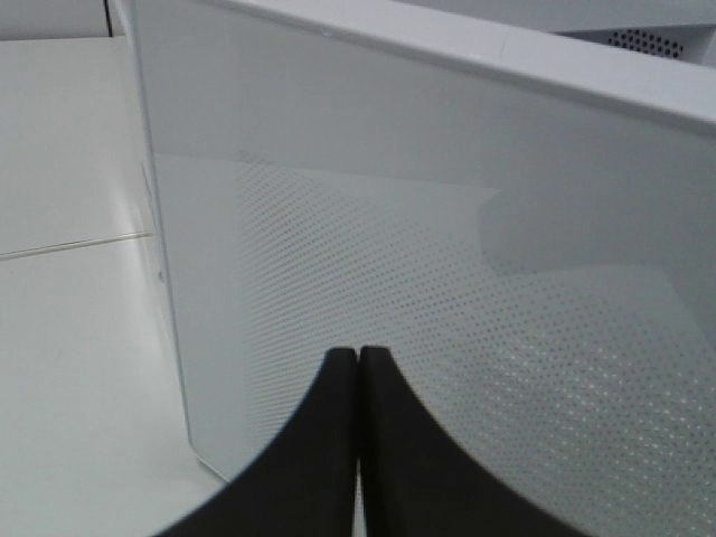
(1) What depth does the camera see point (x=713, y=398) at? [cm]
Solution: 12.0 centimetres
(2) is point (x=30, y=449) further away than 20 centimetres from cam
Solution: yes
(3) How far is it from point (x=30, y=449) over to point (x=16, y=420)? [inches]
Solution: 1.0 inches
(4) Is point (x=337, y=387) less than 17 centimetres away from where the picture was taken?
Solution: yes
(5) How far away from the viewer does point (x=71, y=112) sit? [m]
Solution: 0.662 metres
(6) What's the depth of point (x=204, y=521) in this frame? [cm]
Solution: 6.1 centimetres
